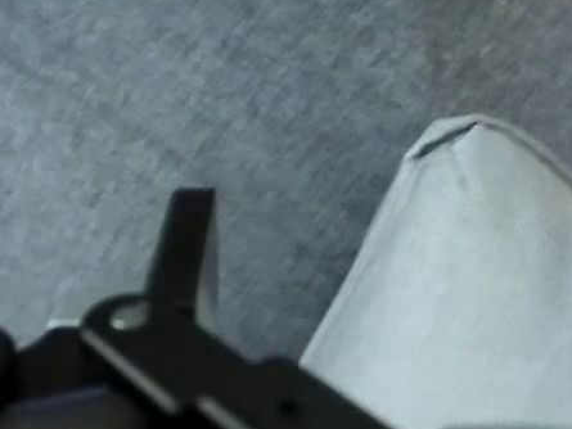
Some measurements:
In this image, is the pillow at column 532, row 311 over 20 centimetres away from the camera? Reply YES or NO. -> YES
Please report the distance between the lens and point column 543, row 45. (in centimetres) -> 51.1 centimetres
Would you say point column 450, row 171 lies more than 90 centimetres from where the camera is? Reply YES or NO. -> NO
Tell me the distance from the viewpoint to point column 253, row 89. (in centimetres) -> 53.6 centimetres
